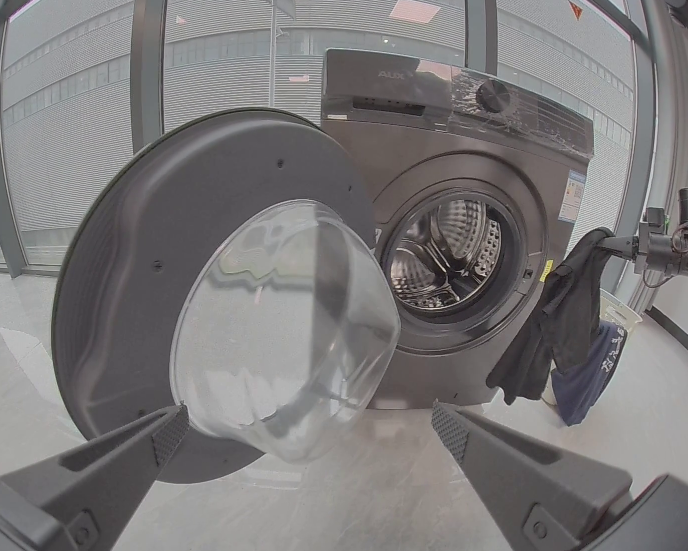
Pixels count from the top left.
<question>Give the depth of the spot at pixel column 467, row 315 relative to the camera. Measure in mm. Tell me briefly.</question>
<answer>The distance from the camera to the spot at pixel column 467, row 315 is 592 mm.</answer>
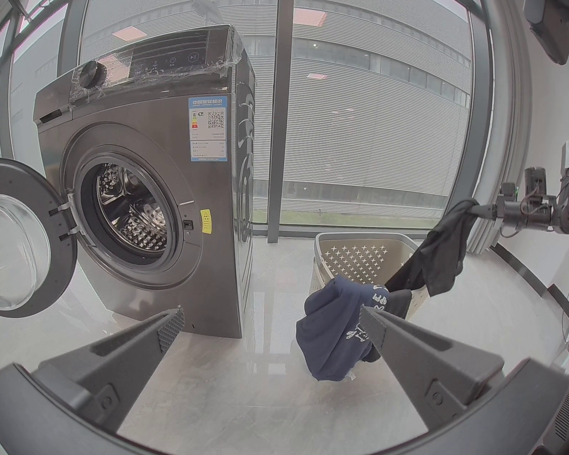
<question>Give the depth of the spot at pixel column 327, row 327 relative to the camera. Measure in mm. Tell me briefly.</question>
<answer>The distance from the camera to the spot at pixel column 327, row 327 is 417 mm.</answer>
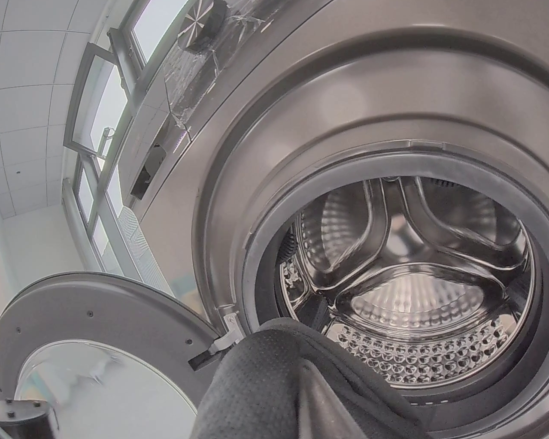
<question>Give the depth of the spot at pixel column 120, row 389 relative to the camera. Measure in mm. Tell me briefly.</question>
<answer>The distance from the camera to the spot at pixel column 120, row 389 is 183 mm.</answer>
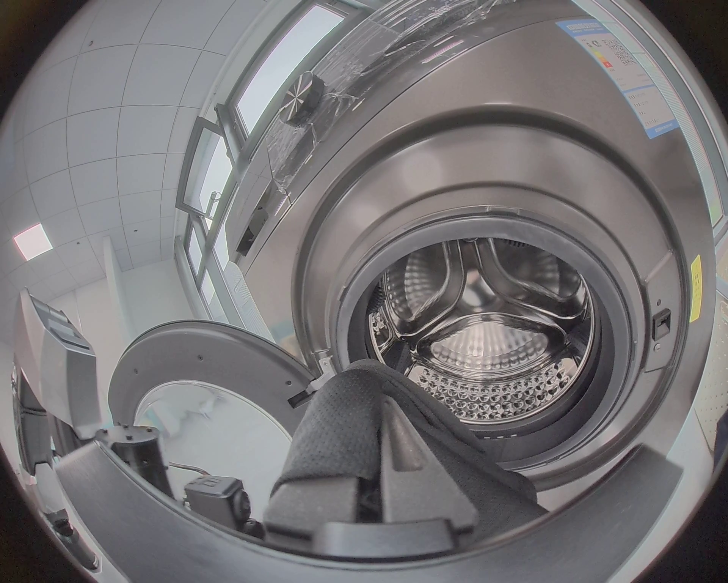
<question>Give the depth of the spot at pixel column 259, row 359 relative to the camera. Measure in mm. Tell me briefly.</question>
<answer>The distance from the camera to the spot at pixel column 259, row 359 is 235 mm.</answer>
